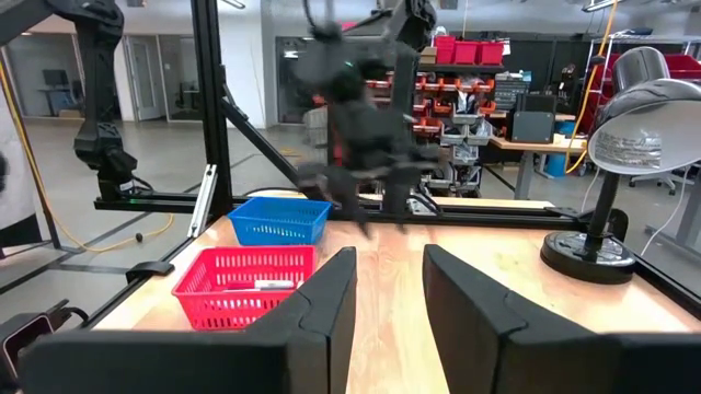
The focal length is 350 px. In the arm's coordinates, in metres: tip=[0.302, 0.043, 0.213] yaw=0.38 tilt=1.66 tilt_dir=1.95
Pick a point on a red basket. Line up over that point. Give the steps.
Red basket: at (220, 310)
Spot straight below the gripper: below the image
Error right in the image ≈ -0.155 m
Error up in the image ≈ 0.233 m
Image right, in the arm's axes = (cos(yaw), sin(yaw)) = (cos(0.38), sin(0.38)) = (0.929, 0.371)
Image up, in the arm's axes = (-sin(yaw), cos(yaw)) = (-0.371, 0.929)
Move = error right × image right + error up × image up = -0.155 × (0.929, 0.371) + 0.233 × (-0.371, 0.929) = (-0.230, 0.159) m
Goal = tip + move = (0.302, 0.043) + (-0.230, 0.159) = (0.072, 0.202) m
Length of the move = √((-0.230)² + 0.159²) = 0.280 m
Lined up to begin with (within 0.02 m)? 0.280 ≥ 0.02, so no
